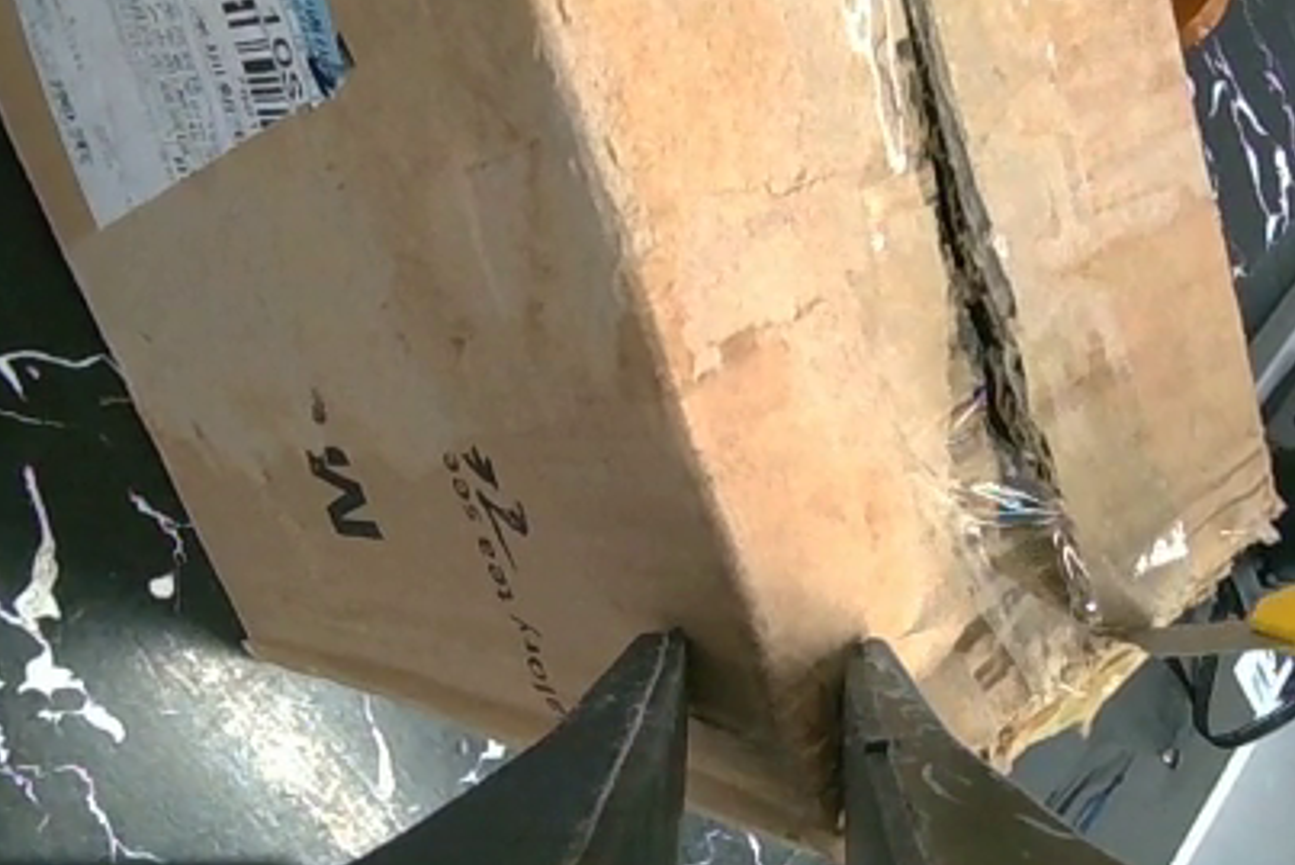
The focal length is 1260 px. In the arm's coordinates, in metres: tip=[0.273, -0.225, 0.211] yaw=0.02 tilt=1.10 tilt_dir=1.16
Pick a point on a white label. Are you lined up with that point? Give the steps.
White label: at (175, 14)
Where the gripper would land if it went straight down: (363, 635)
Error right in the image ≈ -0.054 m
Error up in the image ≈ 0.085 m
Image right, in the arm's axes = (cos(yaw), sin(yaw)) = (cos(0.02), sin(0.02)) = (1.000, 0.020)
Image up, in the arm's axes = (-sin(yaw), cos(yaw)) = (-0.020, 1.000)
Move = error right × image right + error up × image up = -0.054 × (1.000, 0.020) + 0.085 × (-0.020, 1.000) = (-0.056, 0.084) m
Target = tip + move = (0.273, -0.225) + (-0.056, 0.084) = (0.217, -0.141) m
Length of the move = √((-0.056)² + 0.084²) = 0.101 m
Lined up (within 0.02 m)? 0.101 ≥ 0.02, so no
